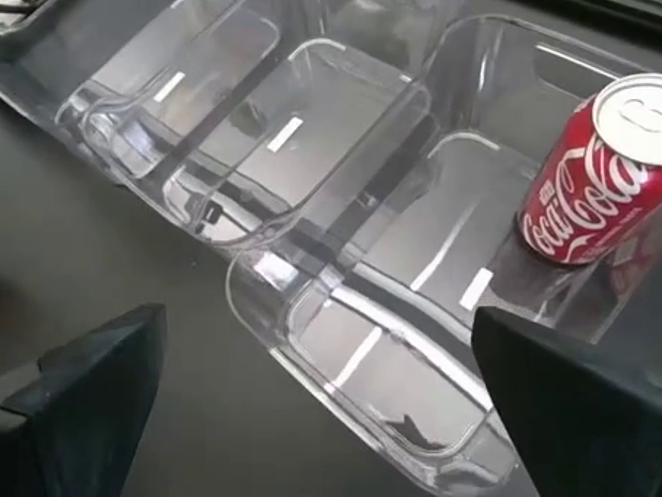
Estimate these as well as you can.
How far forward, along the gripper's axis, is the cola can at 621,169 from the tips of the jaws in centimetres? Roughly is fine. about 13 centimeters
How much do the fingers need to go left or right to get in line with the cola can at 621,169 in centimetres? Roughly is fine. right: 16 centimeters
